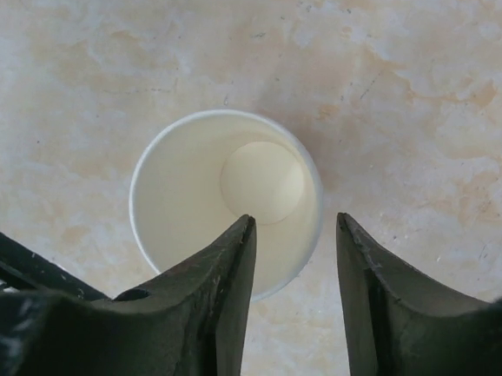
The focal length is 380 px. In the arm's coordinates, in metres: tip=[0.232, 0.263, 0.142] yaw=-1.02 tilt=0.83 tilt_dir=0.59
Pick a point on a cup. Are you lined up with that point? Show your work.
Cup: pixel (225, 168)
Going straight down, the gripper lands at: (305, 193)
Offset right in the image ≈ -0.059 m
Offset up in the image ≈ 0.017 m
Image right, in the arm's axes = (cos(yaw), sin(yaw)) = (cos(-1.02), sin(-1.02)) = (0.523, -0.852)
Image up, in the arm's axes = (-sin(yaw), cos(yaw)) = (0.852, 0.523)
Move = offset right * image right + offset up * image up = -0.059 * (0.523, -0.852) + 0.017 * (0.852, 0.523) = (-0.016, 0.059) m
Target = tip + move = (0.232, 0.263) + (-0.016, 0.059) = (0.216, 0.322) m
Distance to move = sqrt((-0.016)^2 + 0.059^2) = 0.061 m
Lined up (within 0.02 m)? 0.061 >= 0.02, so no
